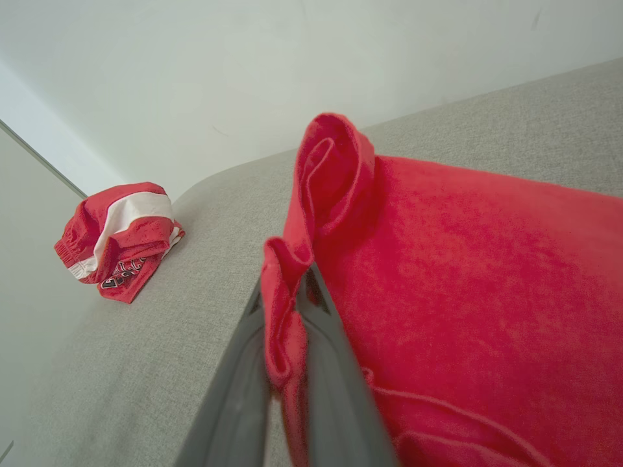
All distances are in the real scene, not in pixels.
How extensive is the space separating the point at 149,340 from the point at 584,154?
0.346 meters

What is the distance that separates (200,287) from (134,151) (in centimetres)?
78.7

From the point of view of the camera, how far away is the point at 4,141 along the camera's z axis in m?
0.887

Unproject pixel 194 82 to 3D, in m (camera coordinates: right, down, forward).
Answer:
(-0.234, -0.303, 0.649)

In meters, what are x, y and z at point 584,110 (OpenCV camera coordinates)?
(0.161, -0.072, 0.191)

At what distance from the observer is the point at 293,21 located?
0.495 m

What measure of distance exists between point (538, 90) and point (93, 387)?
0.459 meters

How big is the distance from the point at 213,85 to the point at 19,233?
766 mm

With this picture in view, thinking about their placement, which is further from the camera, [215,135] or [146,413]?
[215,135]

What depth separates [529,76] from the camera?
423mm

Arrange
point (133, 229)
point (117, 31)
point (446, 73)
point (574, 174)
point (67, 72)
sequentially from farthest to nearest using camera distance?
1. point (67, 72)
2. point (117, 31)
3. point (446, 73)
4. point (133, 229)
5. point (574, 174)

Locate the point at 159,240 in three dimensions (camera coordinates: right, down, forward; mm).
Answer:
(-173, 7, 356)

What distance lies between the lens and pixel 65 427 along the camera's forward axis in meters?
0.284

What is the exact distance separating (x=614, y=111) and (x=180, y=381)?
321 mm

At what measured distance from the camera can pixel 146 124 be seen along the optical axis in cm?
79.9

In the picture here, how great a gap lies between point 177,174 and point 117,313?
608 millimetres

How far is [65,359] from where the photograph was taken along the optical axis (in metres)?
0.387

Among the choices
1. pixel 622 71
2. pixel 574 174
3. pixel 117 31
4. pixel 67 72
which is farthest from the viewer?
pixel 67 72

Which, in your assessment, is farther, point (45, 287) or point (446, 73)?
point (45, 287)

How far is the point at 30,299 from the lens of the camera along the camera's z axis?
88.7cm

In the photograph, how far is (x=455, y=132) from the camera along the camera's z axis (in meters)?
0.245

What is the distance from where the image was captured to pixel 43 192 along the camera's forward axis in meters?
0.942
